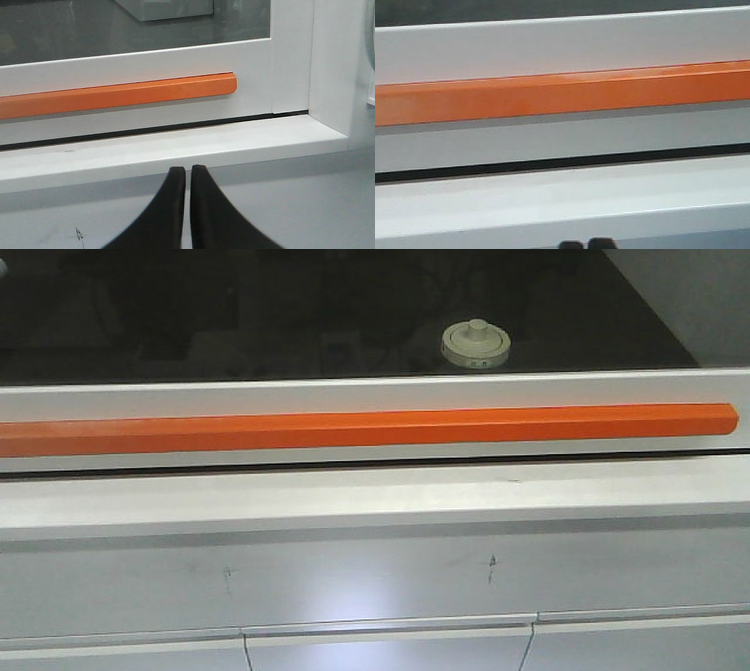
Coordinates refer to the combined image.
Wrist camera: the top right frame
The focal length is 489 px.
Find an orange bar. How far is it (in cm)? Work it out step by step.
Position in the image: (597, 91)
Opposite edges: (595, 72), (597, 109)
Size in pixels = sqrt((597 - 595)**2 + (109 - 72)**2) = 37 px
Real size ~ 2.5 cm
Distance from the camera = focal length * real size / size in pixels = 489 * 2.5 / 37 = 33.0 cm
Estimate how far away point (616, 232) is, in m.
0.308
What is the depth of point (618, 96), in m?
0.316
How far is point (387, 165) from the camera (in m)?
0.338
